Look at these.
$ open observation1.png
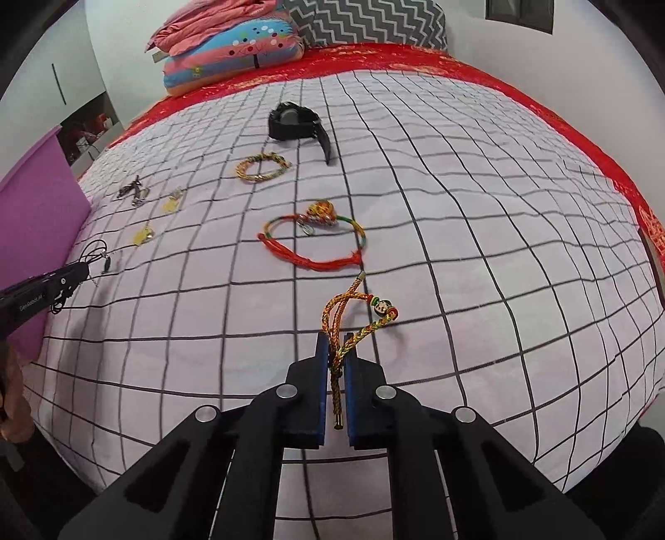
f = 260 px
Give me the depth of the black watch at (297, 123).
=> 28.7 cm
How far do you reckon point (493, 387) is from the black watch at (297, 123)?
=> 35.0 cm
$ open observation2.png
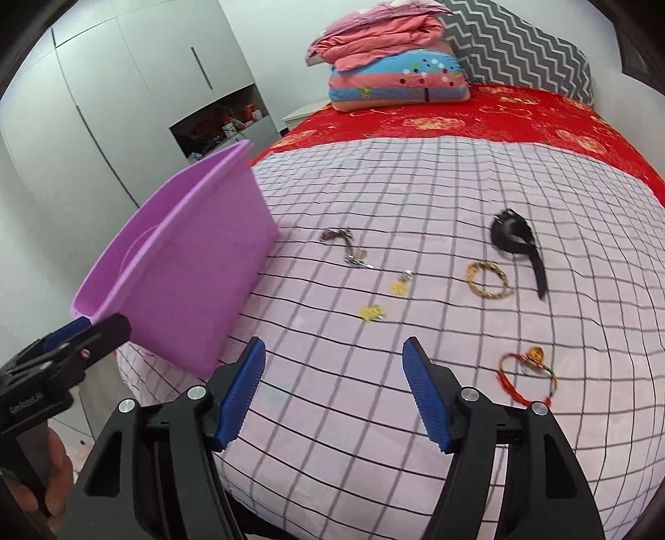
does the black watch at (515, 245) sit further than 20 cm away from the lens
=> yes
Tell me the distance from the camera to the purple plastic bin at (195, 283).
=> 27.7 cm
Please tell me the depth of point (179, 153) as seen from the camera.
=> 138.9 cm
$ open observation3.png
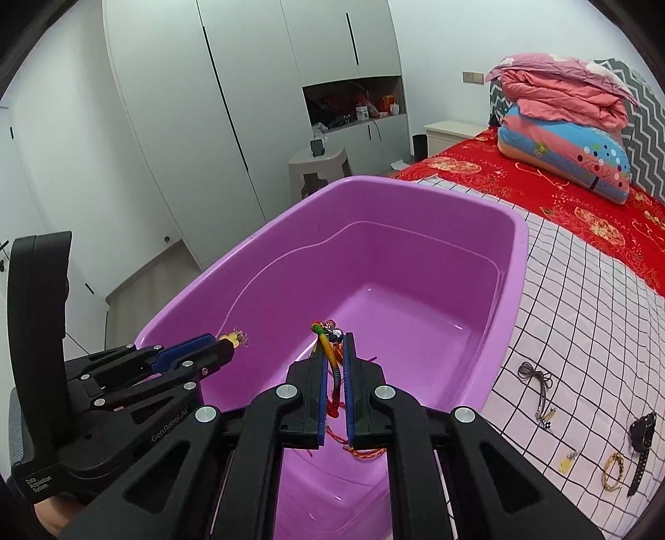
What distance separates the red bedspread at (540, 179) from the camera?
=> 65.8 cm
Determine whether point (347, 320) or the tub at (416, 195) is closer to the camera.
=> the tub at (416, 195)
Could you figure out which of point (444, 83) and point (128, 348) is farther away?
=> point (444, 83)
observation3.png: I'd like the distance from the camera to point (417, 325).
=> 35.5 cm
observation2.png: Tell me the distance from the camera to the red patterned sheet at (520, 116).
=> 63.3 cm
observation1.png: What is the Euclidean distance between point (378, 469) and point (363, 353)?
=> 6.8 cm
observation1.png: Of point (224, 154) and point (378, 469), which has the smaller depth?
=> point (378, 469)
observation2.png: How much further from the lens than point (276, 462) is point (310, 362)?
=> 6.9 cm
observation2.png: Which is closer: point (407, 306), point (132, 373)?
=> point (407, 306)
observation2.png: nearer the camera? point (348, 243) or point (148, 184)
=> point (348, 243)
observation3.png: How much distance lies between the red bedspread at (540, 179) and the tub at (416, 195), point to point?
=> 81.9 cm
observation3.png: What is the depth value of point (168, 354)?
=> 14.3 cm
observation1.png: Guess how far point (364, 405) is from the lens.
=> 7.3 cm
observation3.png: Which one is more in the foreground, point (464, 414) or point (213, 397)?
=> point (464, 414)
